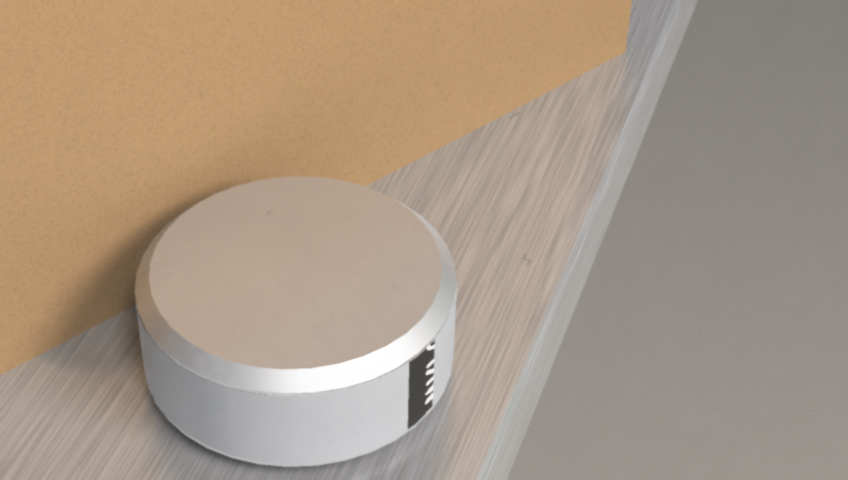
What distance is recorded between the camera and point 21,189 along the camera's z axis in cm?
40.8

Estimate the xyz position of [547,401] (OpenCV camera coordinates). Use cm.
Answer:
(11.3, 14.8, 146.4)

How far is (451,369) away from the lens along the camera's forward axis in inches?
17.09

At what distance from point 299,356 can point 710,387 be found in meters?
1.133

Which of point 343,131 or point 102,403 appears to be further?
point 343,131

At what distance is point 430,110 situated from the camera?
506mm

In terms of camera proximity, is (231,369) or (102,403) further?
(102,403)

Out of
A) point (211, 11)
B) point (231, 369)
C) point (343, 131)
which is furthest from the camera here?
point (343, 131)

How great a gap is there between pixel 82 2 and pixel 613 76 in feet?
0.725

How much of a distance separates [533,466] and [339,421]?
102.2cm

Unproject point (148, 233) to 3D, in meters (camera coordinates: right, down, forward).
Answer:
(-0.077, -0.002, 0.447)

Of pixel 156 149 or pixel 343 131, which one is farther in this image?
pixel 343 131

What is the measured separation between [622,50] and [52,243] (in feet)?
0.751

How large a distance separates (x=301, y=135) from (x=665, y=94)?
1.414m

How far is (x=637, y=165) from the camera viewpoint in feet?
5.703

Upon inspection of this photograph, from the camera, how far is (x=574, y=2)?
0.529 meters

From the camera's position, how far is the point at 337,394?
0.394 metres

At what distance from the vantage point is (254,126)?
455mm

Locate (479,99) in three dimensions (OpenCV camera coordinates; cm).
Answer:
(1.8, -4.6, 52.1)

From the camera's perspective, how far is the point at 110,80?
1.343 feet

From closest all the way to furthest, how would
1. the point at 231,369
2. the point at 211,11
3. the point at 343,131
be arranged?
the point at 231,369 → the point at 211,11 → the point at 343,131

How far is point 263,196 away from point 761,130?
1420 millimetres

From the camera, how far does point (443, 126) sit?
515mm
